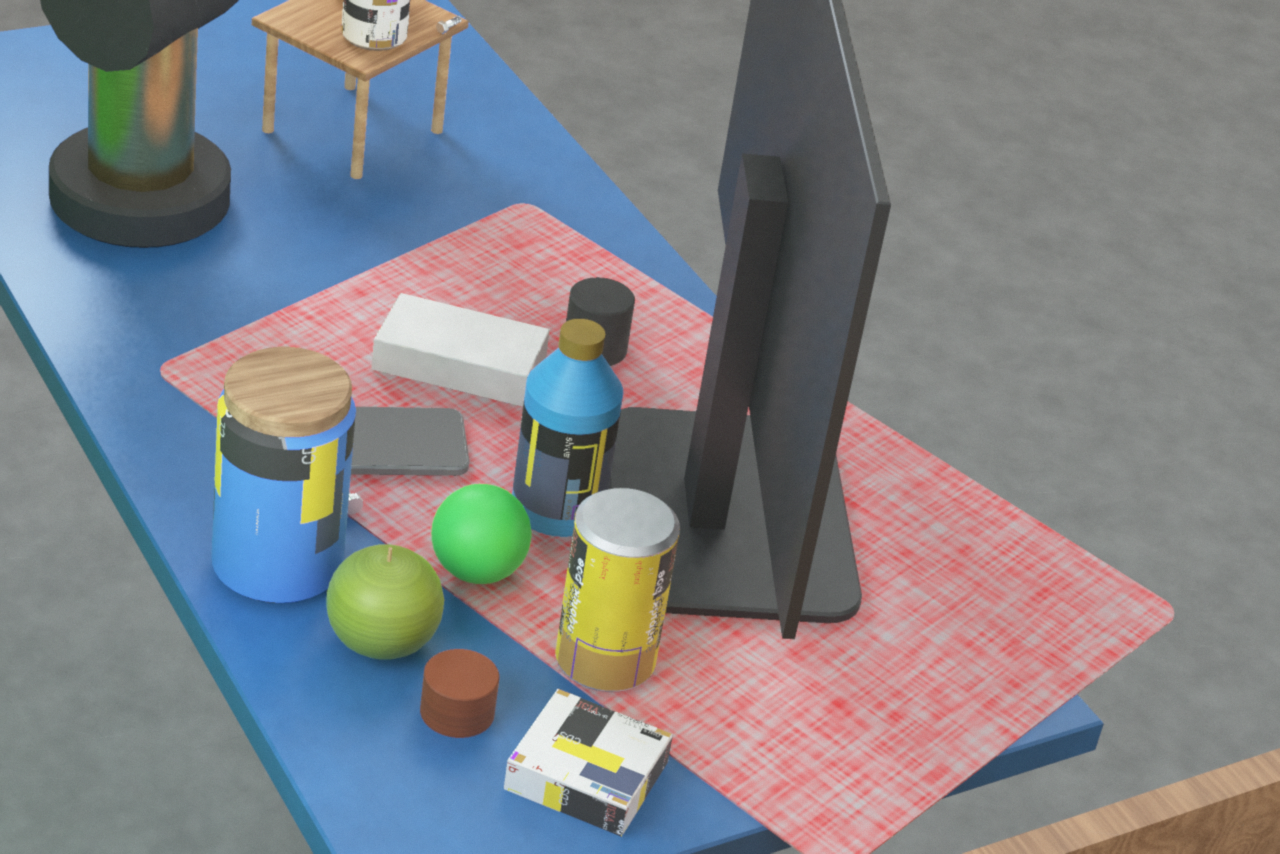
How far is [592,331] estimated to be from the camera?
1743mm

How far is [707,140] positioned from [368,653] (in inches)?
85.75

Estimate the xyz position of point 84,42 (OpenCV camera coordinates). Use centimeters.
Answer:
(-41.0, -28.4, 193.4)

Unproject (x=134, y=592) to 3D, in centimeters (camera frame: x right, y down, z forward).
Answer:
(-54.6, 17.9, 283.0)

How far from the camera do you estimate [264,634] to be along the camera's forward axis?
1690 mm

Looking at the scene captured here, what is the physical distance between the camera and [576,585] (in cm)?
164.6

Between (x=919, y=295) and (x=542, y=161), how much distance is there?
1379 millimetres

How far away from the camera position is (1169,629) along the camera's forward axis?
3.008 metres

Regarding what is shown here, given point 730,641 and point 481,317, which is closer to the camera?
point 730,641

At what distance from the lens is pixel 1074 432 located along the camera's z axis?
3294mm

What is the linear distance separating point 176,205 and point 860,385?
1.456 meters

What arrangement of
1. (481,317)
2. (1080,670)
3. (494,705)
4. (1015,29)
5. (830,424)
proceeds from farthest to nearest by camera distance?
(1015,29) > (481,317) > (1080,670) > (494,705) > (830,424)

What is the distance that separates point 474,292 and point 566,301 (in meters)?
0.072

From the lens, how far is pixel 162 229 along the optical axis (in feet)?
6.597

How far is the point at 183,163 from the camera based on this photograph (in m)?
2.027

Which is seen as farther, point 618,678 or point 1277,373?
point 1277,373

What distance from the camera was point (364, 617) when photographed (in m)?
1.643
